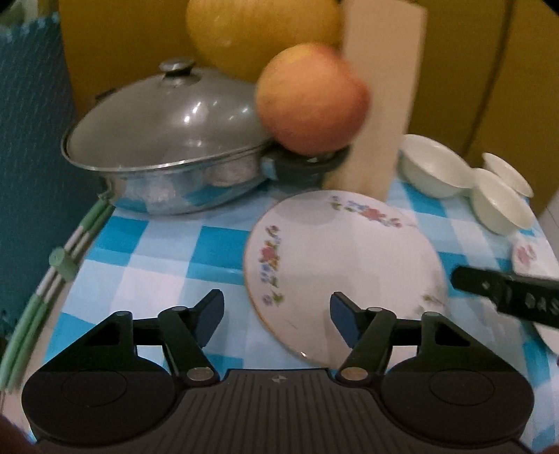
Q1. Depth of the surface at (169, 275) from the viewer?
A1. It's roughly 19.8 centimeters from the lens.

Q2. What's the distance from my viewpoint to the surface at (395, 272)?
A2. Close to 21.6 centimeters.

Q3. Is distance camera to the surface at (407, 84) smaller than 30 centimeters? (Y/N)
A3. Y.

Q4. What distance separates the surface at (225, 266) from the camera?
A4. Depth: 20.9 centimeters.

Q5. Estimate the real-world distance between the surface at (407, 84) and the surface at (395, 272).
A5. Approximately 17.6 centimeters.

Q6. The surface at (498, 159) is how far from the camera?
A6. Roughly 35.1 centimeters.

